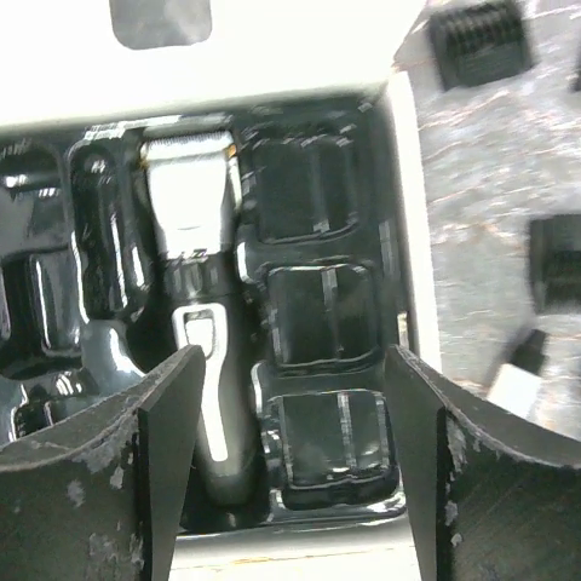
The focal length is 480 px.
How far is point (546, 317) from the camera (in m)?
0.261
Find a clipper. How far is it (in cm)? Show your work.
Pixel: (194, 178)
Edges: (186, 137), (232, 504)
Apparent span = √((232 - 186)² + (504 - 137)²) = 370 px
True span ≈ 17.4 cm
Distance from the camera = focal length × true span / apparent span = 480 × 17.4 / 370 = 22.6 cm
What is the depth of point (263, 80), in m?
0.201
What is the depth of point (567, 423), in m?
0.263
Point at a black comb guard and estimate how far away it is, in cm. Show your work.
Pixel: (478, 41)
Edges: (434, 55), (524, 32)
Apparent span = √((524 - 434)² + (55 - 32)²) = 93 px
True span ≈ 4.8 cm
Distance from the camera = focal length × true span / apparent span = 480 × 4.8 / 93 = 24.8 cm
